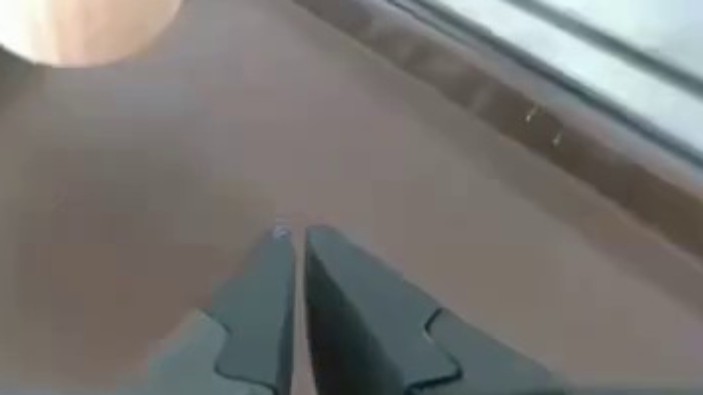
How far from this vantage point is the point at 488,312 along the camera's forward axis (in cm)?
27.8

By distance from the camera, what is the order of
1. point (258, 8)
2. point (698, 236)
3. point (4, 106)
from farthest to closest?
point (258, 8) → point (4, 106) → point (698, 236)

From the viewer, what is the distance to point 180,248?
0.289 m

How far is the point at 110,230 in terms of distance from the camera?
294 millimetres

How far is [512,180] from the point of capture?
0.327m

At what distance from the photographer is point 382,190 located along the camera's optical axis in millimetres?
318

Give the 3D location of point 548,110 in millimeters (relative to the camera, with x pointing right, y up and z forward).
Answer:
(94, 43, 336)

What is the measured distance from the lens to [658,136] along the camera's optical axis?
0.320 metres

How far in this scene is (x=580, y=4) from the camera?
1829mm

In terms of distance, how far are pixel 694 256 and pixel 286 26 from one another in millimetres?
248

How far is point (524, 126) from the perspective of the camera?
1.124 ft

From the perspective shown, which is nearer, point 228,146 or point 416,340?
point 416,340

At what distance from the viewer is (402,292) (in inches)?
3.20

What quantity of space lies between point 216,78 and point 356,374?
318 mm

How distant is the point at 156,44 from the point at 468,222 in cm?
21.8

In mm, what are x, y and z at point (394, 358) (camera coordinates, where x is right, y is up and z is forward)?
(4, -16, 66)

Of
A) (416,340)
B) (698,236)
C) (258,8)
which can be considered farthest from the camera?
(258,8)

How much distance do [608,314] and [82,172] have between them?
24.6cm

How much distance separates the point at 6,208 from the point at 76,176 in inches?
1.47

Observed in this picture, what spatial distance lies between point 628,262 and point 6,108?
32.5 cm

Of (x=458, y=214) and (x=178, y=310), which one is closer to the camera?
(x=178, y=310)

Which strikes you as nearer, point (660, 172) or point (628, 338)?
point (628, 338)

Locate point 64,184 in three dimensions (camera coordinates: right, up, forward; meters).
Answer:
(-0.145, 0.006, 0.310)
